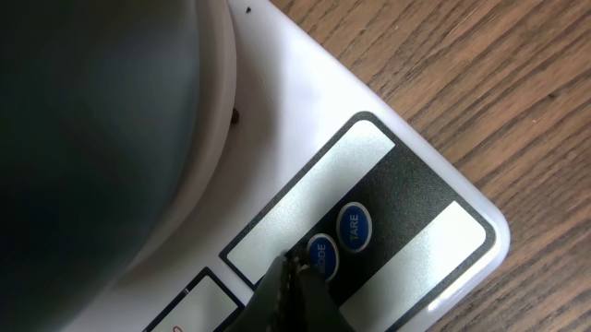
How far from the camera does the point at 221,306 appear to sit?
0.101m

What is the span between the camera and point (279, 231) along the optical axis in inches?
3.84

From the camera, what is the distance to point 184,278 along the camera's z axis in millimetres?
103

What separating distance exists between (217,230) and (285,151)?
0.035 metres

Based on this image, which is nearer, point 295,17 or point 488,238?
point 488,238

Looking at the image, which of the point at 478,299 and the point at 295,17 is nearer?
the point at 478,299

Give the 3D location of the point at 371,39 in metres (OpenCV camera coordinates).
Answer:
(0.029, -0.049, 0.116)

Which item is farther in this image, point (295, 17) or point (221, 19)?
point (295, 17)

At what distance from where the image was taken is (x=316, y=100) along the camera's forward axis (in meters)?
0.096

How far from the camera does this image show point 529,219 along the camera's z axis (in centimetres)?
9.9

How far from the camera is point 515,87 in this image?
0.336 feet

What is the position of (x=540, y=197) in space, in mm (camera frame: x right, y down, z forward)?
(81, 10, 98)

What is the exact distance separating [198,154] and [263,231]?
33 mm

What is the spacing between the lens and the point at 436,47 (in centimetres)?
11.0

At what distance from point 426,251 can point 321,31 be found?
9.1 centimetres

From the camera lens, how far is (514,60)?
103 millimetres

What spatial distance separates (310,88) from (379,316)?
0.248 feet
